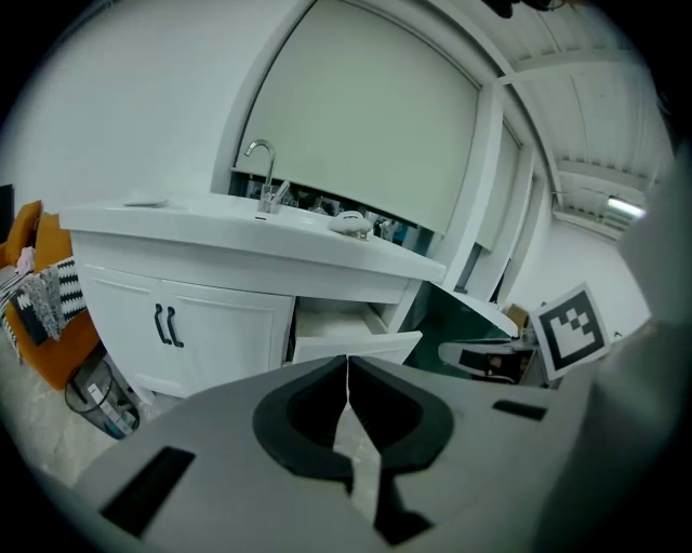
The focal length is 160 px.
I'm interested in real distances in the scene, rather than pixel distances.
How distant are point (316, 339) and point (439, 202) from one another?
1362mm

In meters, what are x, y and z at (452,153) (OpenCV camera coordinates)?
(0.850, -0.981, 0.980)

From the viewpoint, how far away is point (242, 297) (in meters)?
0.305

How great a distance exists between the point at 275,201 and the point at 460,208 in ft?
4.571

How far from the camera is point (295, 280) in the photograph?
32.8cm

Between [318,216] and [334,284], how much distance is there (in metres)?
0.511

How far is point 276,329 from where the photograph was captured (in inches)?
14.29

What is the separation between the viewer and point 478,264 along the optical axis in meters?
1.839

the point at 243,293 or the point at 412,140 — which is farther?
the point at 412,140

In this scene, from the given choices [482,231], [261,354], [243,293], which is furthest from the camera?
[482,231]

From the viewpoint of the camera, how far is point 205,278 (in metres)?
0.264

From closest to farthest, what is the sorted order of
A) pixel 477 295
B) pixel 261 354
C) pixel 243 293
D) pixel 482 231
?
pixel 243 293, pixel 261 354, pixel 482 231, pixel 477 295

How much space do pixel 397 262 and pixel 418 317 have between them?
2.189 feet

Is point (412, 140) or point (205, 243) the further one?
point (412, 140)

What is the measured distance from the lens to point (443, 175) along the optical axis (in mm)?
1039

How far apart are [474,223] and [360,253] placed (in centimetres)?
136.9

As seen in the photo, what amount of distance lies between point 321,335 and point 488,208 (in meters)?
1.997

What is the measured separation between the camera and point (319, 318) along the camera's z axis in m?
0.506

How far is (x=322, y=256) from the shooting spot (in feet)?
0.939

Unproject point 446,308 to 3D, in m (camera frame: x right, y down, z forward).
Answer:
(0.452, 0.143, 0.662)

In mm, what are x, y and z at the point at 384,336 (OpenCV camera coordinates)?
(81, 126, 327)

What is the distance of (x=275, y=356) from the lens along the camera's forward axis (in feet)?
1.311

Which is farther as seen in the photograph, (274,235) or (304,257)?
(304,257)
